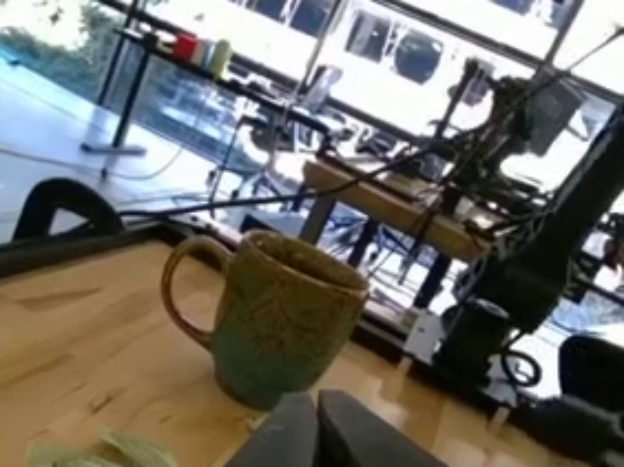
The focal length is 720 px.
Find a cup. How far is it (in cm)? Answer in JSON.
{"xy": [293, 293], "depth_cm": 49.8}
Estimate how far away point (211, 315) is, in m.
0.675
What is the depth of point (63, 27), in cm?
457.0
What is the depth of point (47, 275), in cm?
60.4
